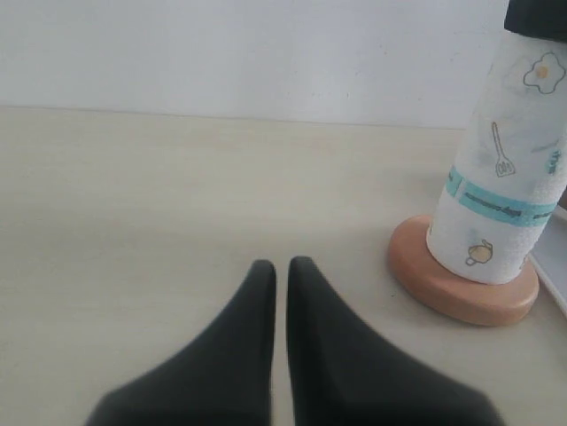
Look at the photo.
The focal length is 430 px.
Query: camera to the point at (182,232) distance pls
In inches, please. Answer in JSON.
Result: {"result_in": 16.2}
Query: So how far away from us is the point at (167,69) in this picture? In inches, please. Answer in JSON.
Result: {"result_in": 24.3}
Query: In this photo, does the point at (284,386) lie less than 7in from the point the shot was taken from? Answer in JSON.
Result: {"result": false}
Query: what depth is the point at (27,287) at
In inches, please. Answer in JSON.
Result: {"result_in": 13.4}
